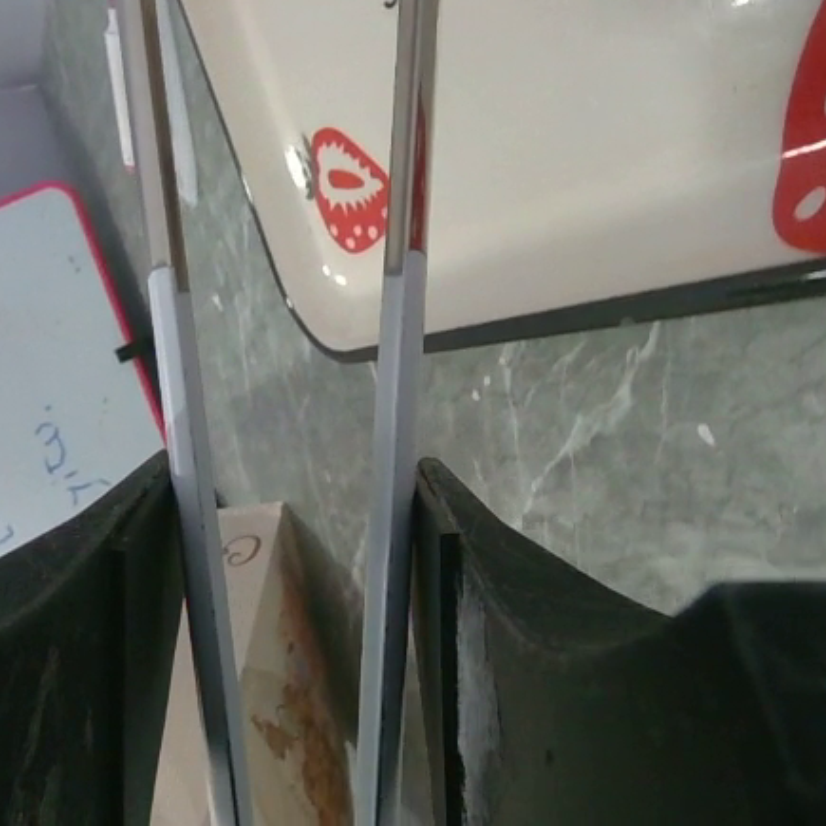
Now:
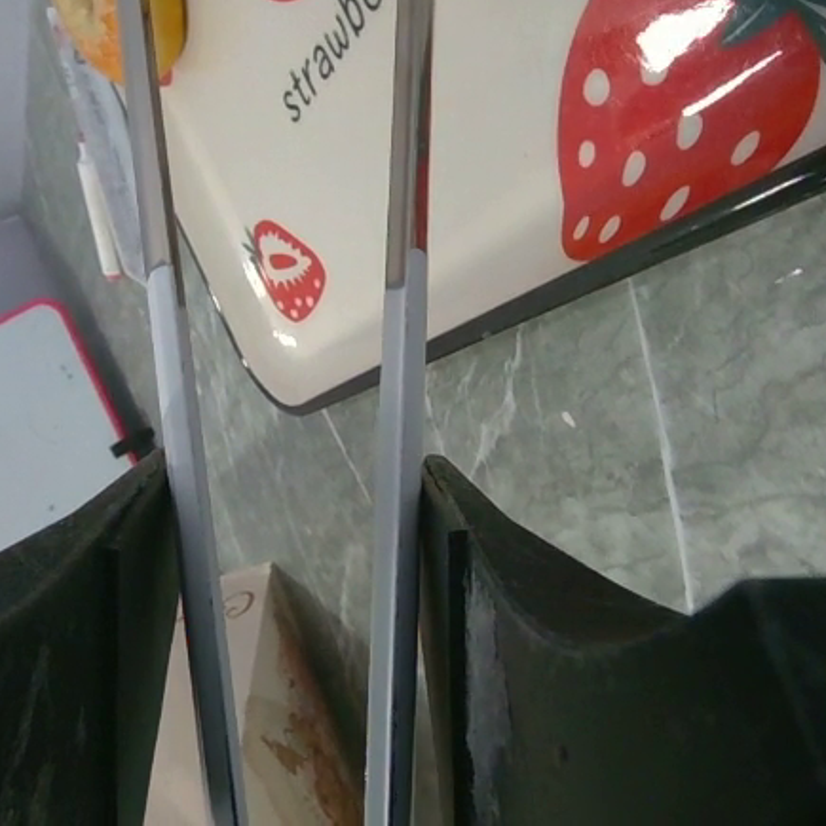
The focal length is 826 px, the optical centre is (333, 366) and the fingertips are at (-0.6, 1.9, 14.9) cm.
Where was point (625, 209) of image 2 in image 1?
out of view
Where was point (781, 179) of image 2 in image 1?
out of view
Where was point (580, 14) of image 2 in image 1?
out of view
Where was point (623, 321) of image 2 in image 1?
out of view
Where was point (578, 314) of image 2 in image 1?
[757, 311]
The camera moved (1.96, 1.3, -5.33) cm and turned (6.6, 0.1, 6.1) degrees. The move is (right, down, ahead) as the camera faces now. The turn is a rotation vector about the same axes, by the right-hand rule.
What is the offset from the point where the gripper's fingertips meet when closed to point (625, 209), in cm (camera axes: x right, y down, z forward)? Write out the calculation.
Match in image 1: out of view, so can't triangulate
Depth by eye ≈ 18.1 cm
Right of the camera = (x − centre x) × depth / focal length = (625 − 333) × 18.1 / 826 = 6.4 cm
Down from the camera = (y − centre y) × depth / focal length = (209 − 366) × 18.1 / 826 = -3.4 cm
Offset = (right, down, depth) − fingertips = (6.4, -3.4, 18.1) − (-0.6, 1.9, 14.9) = (7.0, -5.3, 3.2) cm
Between the fingers? no
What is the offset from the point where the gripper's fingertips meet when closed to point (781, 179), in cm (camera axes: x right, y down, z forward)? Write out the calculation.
Match in image 1: out of view, so can't triangulate
Depth by eye ≈ 14.0 cm
Right of the camera = (x − centre x) × depth / focal length = (781 − 333) × 14.0 / 826 = 7.6 cm
Down from the camera = (y − centre y) × depth / focal length = (179 − 366) × 14.0 / 826 = -3.2 cm
Offset = (right, down, depth) − fingertips = (7.6, -3.2, 14.0) − (-0.6, 1.9, 14.9) = (8.2, -5.1, -0.9) cm
Between the fingers? no
